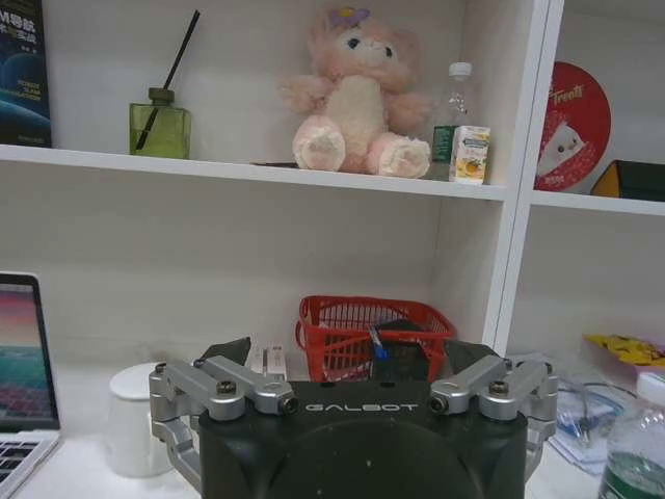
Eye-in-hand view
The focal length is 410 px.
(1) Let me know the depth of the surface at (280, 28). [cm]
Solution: That's 69.2 cm.
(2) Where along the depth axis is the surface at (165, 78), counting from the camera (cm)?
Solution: The surface at (165, 78) sits about 69.6 cm away.
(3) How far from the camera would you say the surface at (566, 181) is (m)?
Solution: The camera is 0.701 m from the surface at (566, 181).
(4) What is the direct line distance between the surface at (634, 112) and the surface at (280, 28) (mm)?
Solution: roughly 674 mm
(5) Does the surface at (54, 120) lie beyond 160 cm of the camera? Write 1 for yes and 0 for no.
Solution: 0
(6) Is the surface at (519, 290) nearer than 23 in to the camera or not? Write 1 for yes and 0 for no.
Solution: 0
